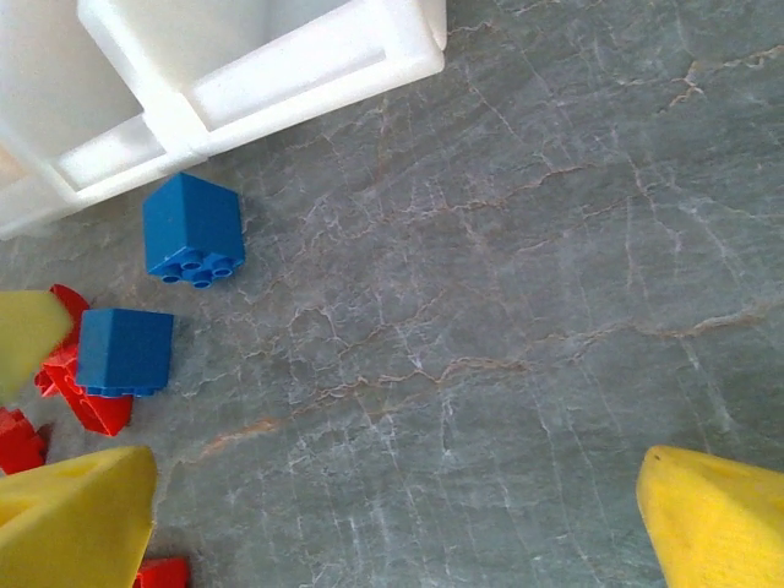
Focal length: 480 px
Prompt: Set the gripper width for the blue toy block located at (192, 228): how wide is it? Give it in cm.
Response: Just about 4.4 cm.

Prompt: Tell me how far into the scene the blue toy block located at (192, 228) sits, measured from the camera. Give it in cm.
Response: Approximately 20.9 cm.

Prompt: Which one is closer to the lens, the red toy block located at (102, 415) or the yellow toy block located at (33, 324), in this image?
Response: the yellow toy block

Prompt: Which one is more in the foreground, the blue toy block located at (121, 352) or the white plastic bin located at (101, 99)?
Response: the blue toy block

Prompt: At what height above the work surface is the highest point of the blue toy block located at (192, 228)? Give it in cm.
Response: Its top is 3.2 cm up.

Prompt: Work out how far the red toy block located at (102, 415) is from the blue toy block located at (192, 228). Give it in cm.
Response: That's roughly 12.3 cm.

